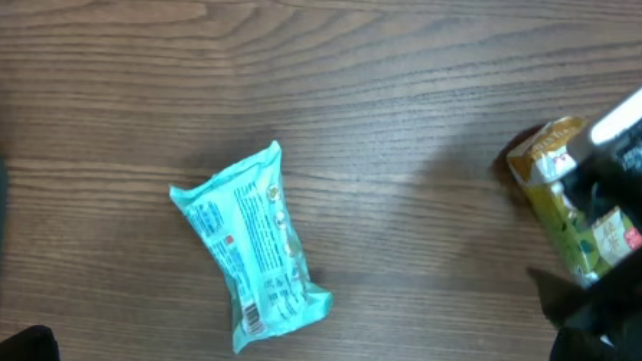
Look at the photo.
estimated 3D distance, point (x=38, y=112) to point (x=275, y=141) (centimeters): 18
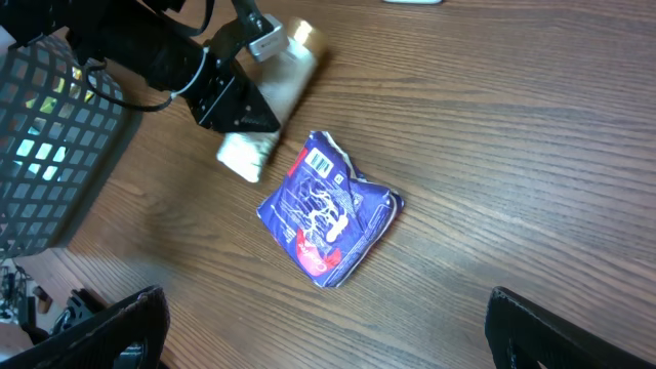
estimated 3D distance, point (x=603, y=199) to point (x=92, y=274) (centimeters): 74
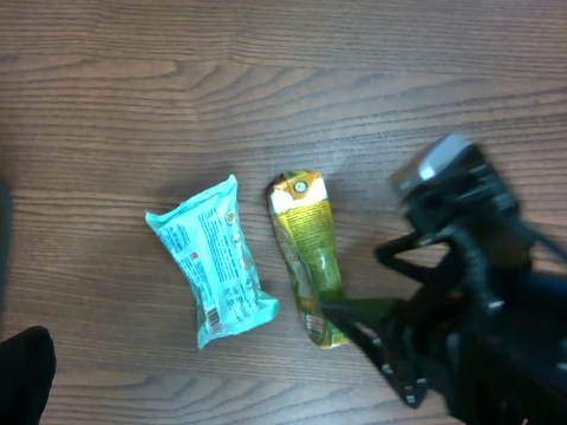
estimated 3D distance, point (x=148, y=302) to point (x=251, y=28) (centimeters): 26
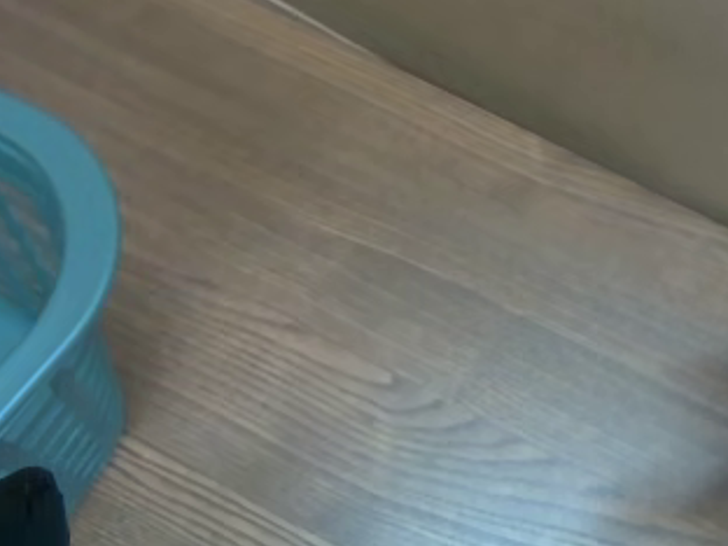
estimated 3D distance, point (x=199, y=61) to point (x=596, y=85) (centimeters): 34
